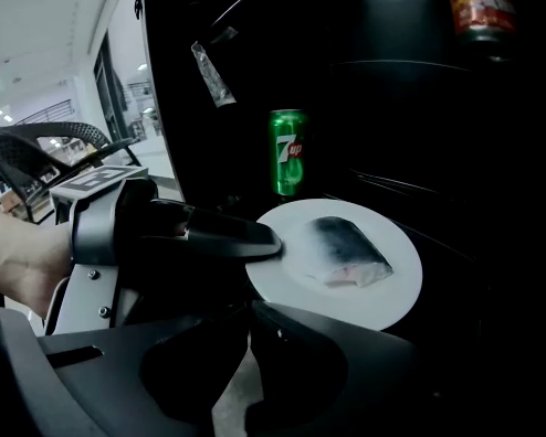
As seen in the photo, which lies farther from the camera: the point at column 382, row 187 or the green can at column 286, row 151?
a) the point at column 382, row 187 b) the green can at column 286, row 151
a
I need the actual distance from the green can at column 286, row 151 to the point at column 128, row 92, not the on-screen one.
a) 4983 millimeters b) 2646 millimeters
b
From the camera, how far is the point at column 128, row 92?
a) 10058 millimeters b) 2646 millimeters c) 1357 millimeters d) 5159 millimeters
c
